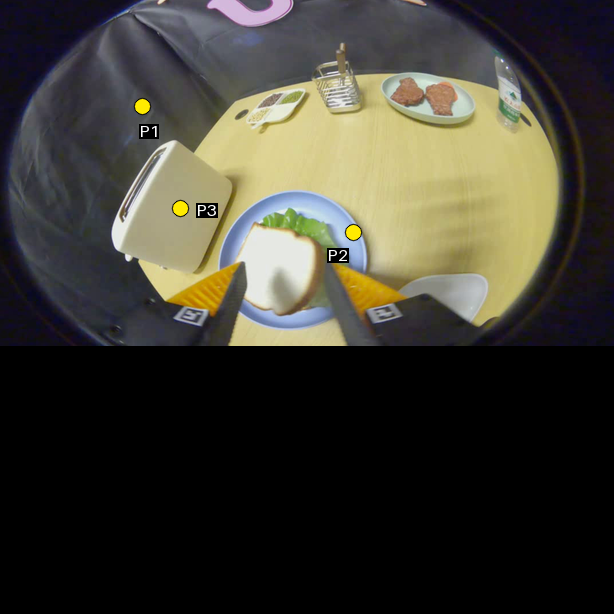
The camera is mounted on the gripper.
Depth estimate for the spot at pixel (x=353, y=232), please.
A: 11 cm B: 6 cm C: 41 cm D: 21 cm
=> D
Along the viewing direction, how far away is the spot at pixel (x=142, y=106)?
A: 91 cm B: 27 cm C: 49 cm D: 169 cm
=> C
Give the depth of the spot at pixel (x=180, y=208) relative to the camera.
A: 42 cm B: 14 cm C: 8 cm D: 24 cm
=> D
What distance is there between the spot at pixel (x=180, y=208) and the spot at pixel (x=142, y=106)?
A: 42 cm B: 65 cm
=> B
